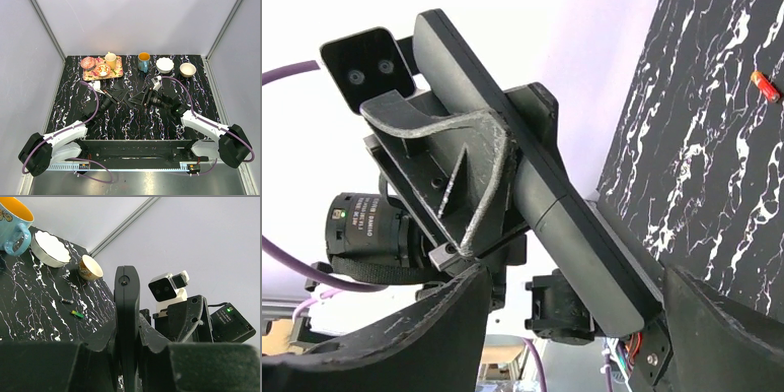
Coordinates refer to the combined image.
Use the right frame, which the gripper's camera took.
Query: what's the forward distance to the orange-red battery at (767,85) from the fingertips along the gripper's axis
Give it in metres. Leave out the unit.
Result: 0.266
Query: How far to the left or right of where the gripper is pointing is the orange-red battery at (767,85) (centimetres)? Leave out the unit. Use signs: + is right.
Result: +18.2
